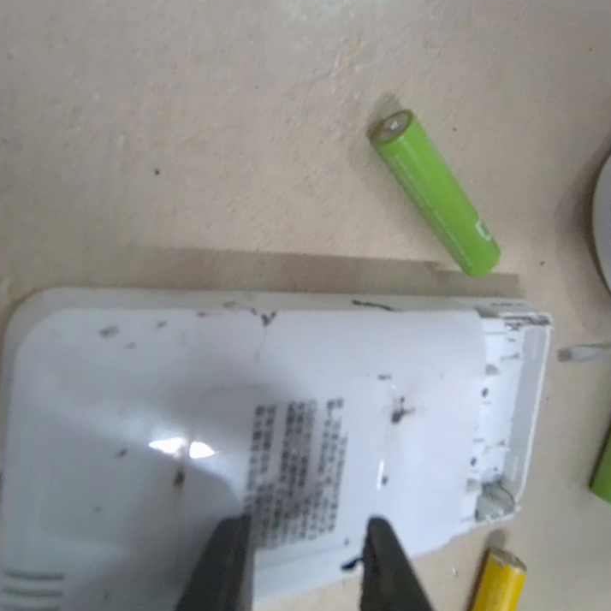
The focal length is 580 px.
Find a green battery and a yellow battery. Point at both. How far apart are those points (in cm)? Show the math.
Green battery: pixel (400, 141), depth: about 11.9 cm
Yellow battery: pixel (503, 572), depth: about 15.7 cm
Gap across the image: about 11.1 cm
Depth gap = 15.7 - 11.9 = 3.8 cm
Straight-line distance = sqrt(gap across the image^2 + depth gap^2) = sqrt(11.1^2 + 3.8^2) = 11.7 cm
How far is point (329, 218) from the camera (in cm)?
12.1
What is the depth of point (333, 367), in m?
0.104
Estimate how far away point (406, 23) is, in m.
0.127
